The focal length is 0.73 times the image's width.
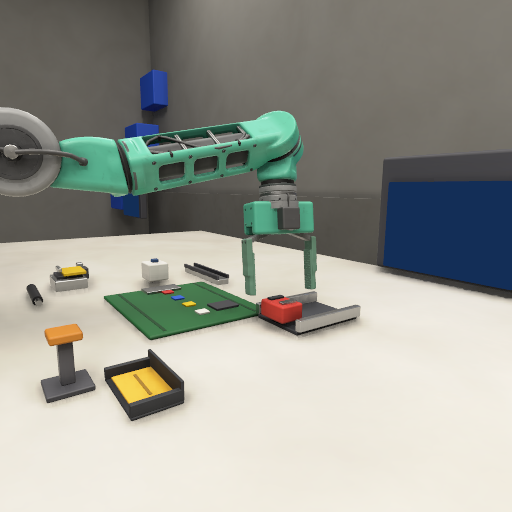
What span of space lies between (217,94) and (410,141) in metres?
1.596

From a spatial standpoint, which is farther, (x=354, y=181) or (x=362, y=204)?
(x=354, y=181)

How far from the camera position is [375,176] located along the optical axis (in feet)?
5.453

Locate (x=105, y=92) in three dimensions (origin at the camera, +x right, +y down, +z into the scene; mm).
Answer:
(-1339, -1455, 3376)

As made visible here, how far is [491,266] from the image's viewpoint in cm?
86.9

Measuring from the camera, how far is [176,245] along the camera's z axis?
159.6 centimetres

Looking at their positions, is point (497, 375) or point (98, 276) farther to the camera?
point (98, 276)

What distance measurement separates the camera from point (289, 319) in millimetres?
638

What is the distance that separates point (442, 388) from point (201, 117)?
2772 mm

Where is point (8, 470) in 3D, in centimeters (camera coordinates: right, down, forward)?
(-21.0, 18.2, 32.2)

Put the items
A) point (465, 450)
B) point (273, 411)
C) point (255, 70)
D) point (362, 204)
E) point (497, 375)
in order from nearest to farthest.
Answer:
point (465, 450), point (273, 411), point (497, 375), point (362, 204), point (255, 70)

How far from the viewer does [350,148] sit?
69.24 inches

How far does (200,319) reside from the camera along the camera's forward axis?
0.674m

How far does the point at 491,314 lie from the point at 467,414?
16.10 inches

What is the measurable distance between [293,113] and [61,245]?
4.365 ft

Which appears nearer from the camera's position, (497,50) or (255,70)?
(497,50)

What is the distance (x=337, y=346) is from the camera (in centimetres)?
58.3

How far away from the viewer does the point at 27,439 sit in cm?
36.2

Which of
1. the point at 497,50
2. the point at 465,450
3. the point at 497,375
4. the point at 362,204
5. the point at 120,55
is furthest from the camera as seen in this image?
the point at 120,55

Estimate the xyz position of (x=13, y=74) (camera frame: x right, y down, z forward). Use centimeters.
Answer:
(-190.1, -142.3, 297.3)

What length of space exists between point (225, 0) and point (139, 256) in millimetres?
2026

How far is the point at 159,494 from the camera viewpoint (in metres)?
0.298

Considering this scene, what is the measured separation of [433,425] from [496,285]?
0.609m
